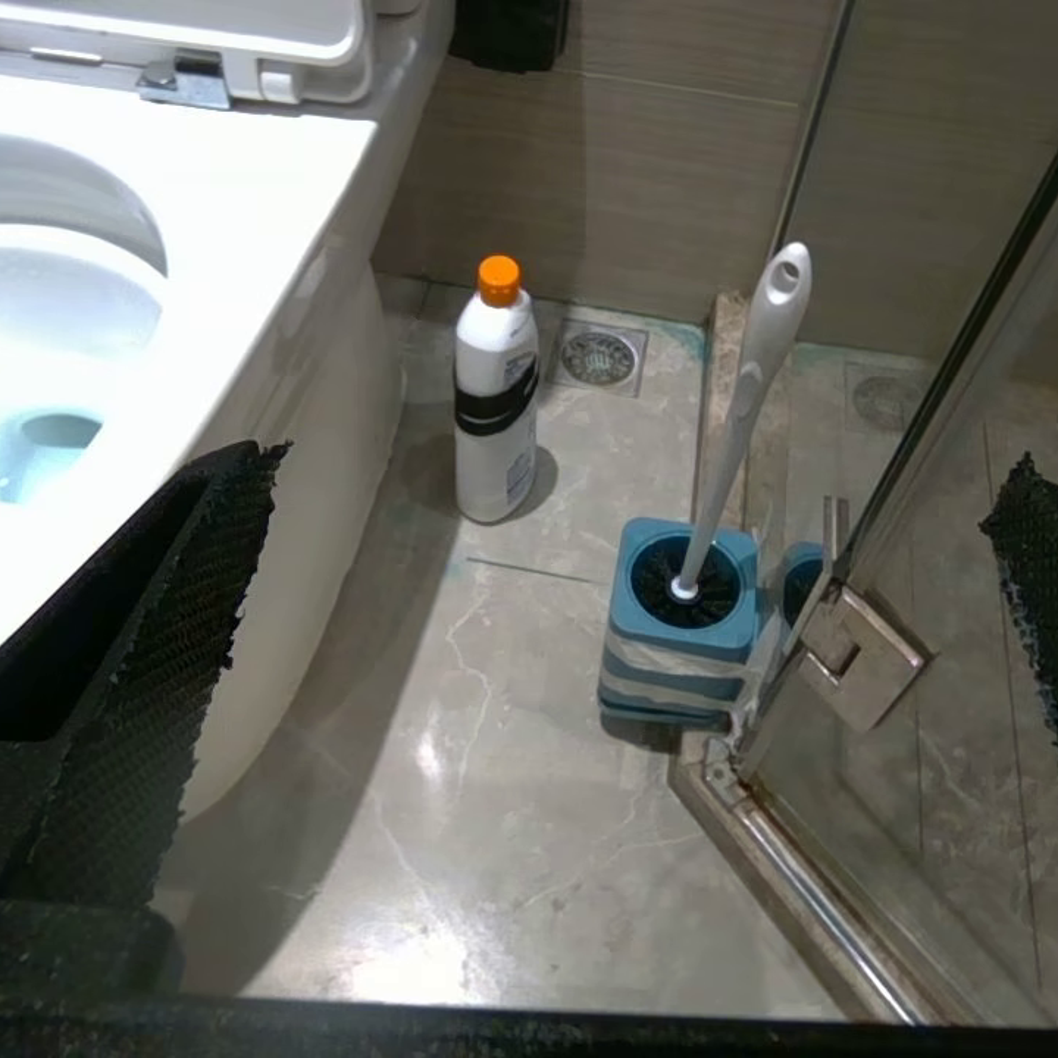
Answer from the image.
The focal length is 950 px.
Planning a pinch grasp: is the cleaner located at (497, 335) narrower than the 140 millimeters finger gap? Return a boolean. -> True
